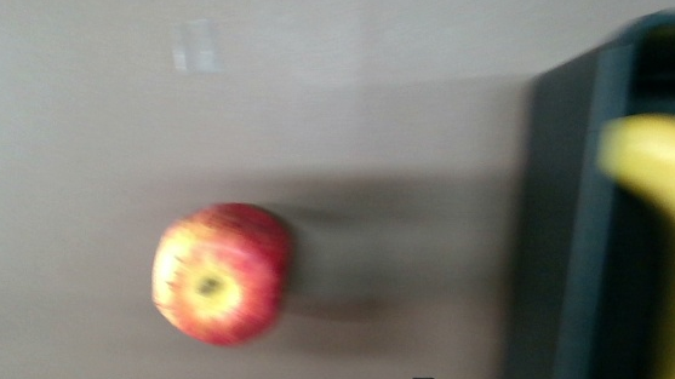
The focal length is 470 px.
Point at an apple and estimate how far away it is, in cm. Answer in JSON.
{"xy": [222, 259], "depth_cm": 22.2}
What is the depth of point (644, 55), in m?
0.193
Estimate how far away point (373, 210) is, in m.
0.272
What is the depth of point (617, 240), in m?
0.263
